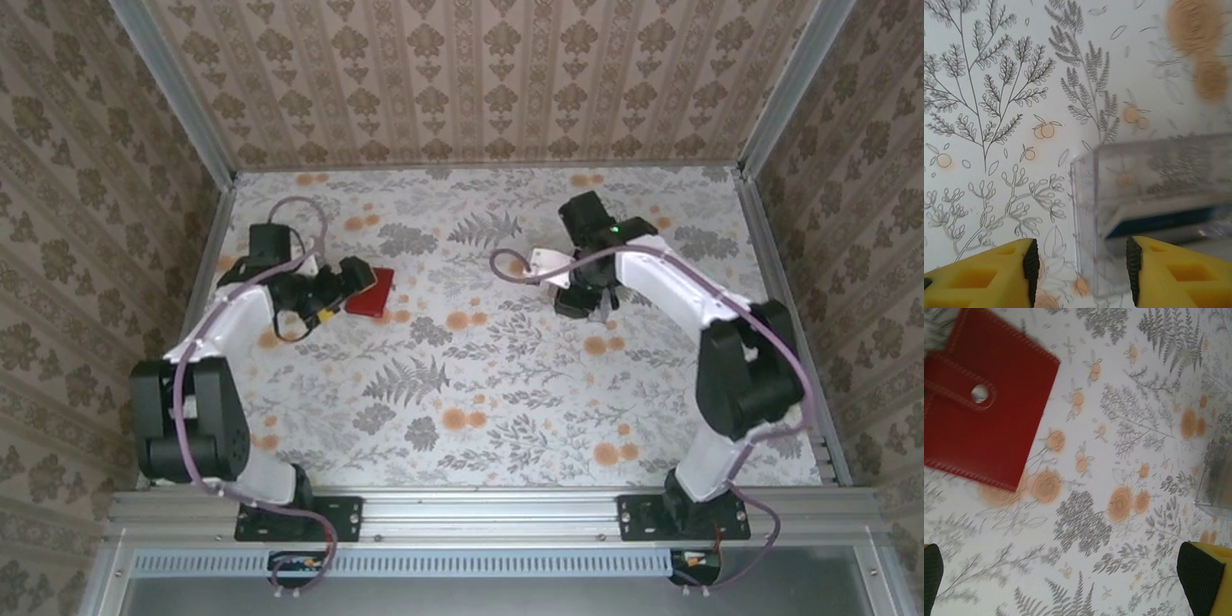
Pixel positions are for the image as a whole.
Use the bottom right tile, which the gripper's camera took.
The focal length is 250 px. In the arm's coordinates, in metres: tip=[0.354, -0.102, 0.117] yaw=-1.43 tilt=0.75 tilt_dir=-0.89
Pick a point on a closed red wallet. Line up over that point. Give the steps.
Closed red wallet: at (982, 398)
Going straight down, the gripper lands at: (967, 503)
Error right in the image: about 0.005 m
Error up in the image: about 0.068 m
Image right, in the arm's axes = (cos(yaw), sin(yaw)) = (cos(-1.43), sin(-1.43)) = (0.140, -0.990)
Image up, in the arm's axes = (-sin(yaw), cos(yaw)) = (0.990, 0.140)
Move = error right * image right + error up * image up = 0.005 * (0.140, -0.990) + 0.068 * (0.990, 0.140) = (0.068, 0.005) m
Goal = tip + move = (0.354, -0.102) + (0.068, 0.005) = (0.422, -0.097) m
Distance to move = sqrt(0.068^2 + 0.005^2) = 0.068 m
Lined up to begin with (within 0.02 m)? 0.068 >= 0.02, so no
